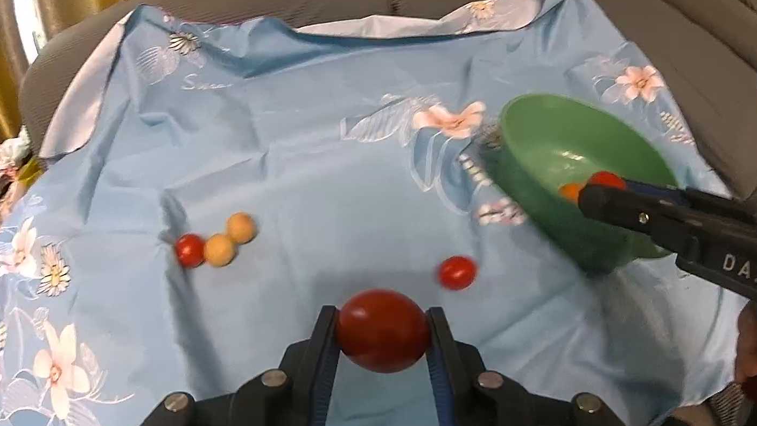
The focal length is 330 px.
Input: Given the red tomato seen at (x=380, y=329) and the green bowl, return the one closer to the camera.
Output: the red tomato
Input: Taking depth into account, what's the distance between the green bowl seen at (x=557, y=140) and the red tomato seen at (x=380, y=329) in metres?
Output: 0.348m
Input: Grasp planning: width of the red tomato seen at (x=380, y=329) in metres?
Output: 0.031m
